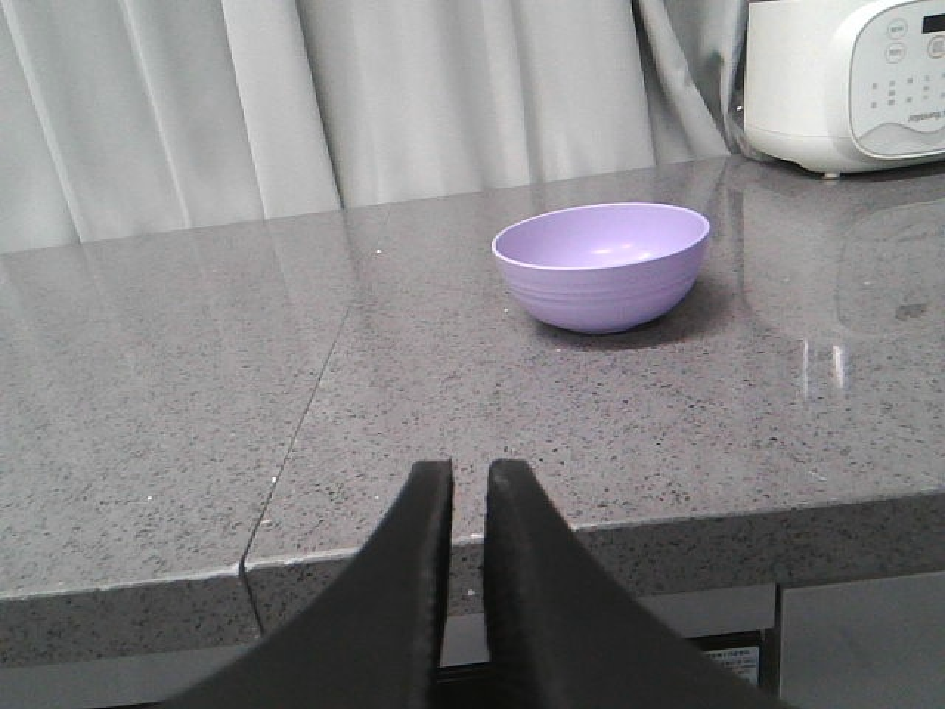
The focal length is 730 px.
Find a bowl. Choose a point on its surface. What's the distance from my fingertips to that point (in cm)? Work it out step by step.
Where the fingertips would meet: pixel (471, 514), depth ≈ 12.0 cm
Bowl: pixel (595, 269), depth ≈ 39.9 cm
Ahead = object depth − fingertip depth = 39.9 − 12.0 = 27.9 cm
Right of the fingertips ≈ 6.8 cm
Down from the fingertips ≈ -6.4 cm
Distance = √(ahead² + right² + down²) = √(27.9² + 6.8² + (-6.4)²) = 29.4 cm
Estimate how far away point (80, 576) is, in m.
0.31
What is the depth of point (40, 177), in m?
0.89
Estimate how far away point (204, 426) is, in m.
0.42
